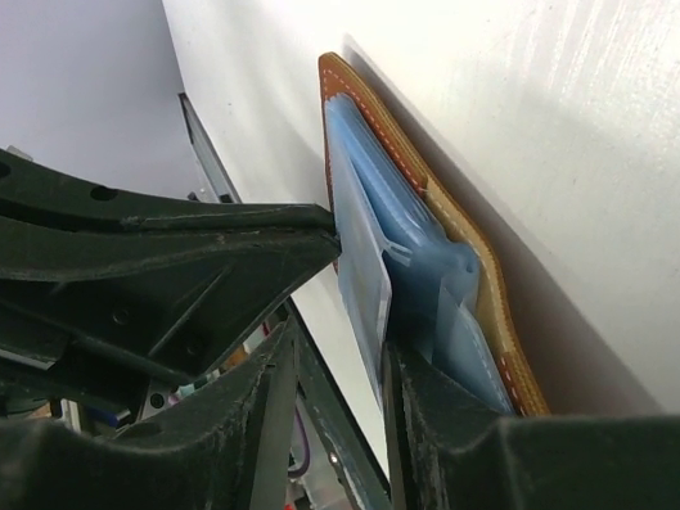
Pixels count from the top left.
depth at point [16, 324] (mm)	161
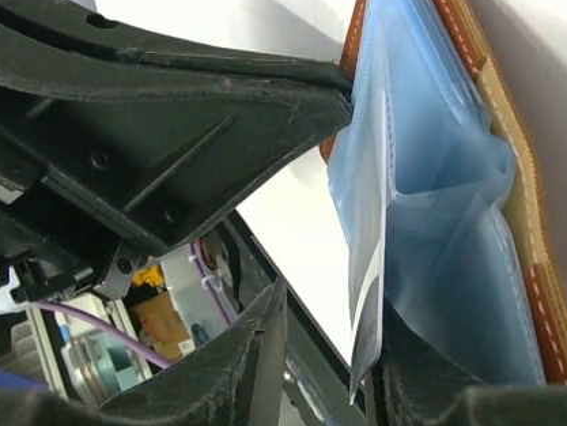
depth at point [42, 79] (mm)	152
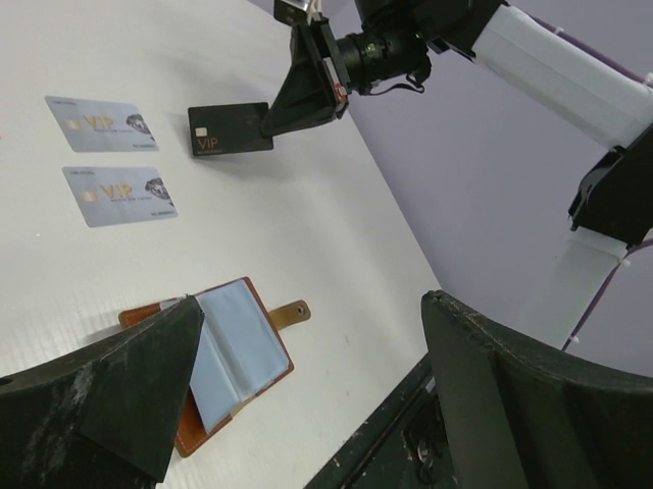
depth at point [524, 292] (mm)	759
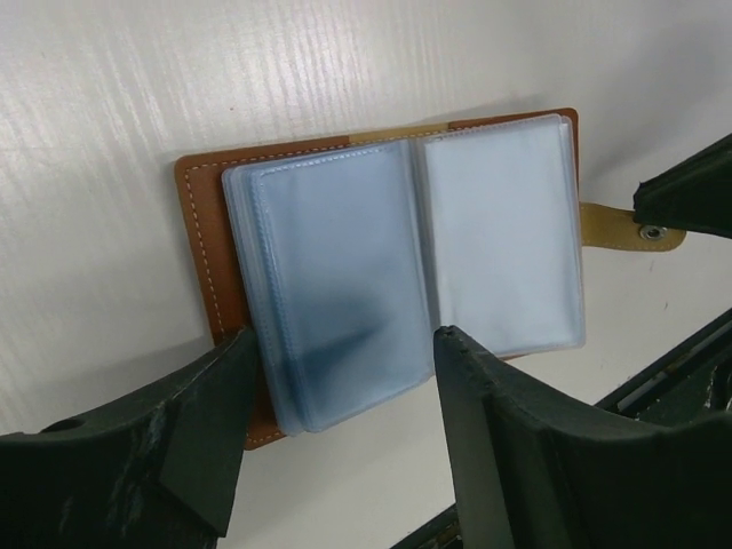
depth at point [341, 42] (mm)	151
